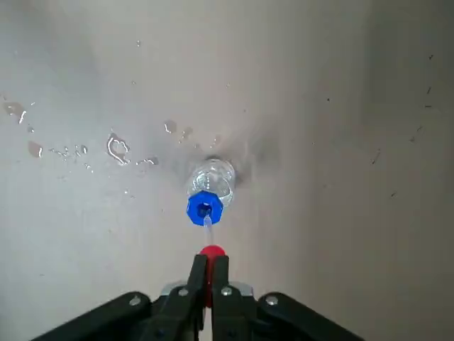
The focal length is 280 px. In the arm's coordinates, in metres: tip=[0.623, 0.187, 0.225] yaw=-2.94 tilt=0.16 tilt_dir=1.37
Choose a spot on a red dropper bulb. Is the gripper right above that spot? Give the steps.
Red dropper bulb: at (210, 251)
Spot straight below the gripper: (229, 183)
Offset right in the image ≈ -0.001 m
Offset up in the image ≈ 0.008 m (measured parallel to the ground, though from here the point appears below the landing spot)
Image right, in the arm's axes = (cos(yaw), sin(yaw)) = (cos(-2.94), sin(-2.94)) = (-0.980, -0.200)
Image up, in the arm's axes = (-sin(yaw), cos(yaw)) = (0.200, -0.980)
Move = offset right × image right + offset up × image up = -0.001 × (-0.980, -0.200) + 0.008 × (0.200, -0.980) = (0.003, -0.008) m
New position = tip + move = (0.623, 0.187) + (0.003, -0.008) = (0.626, 0.179) m
Distance to move = √(0.003² + (-0.008)²) = 0.009 m
Lined up (within 0.02 m)? 0.009 < 0.02, so yes
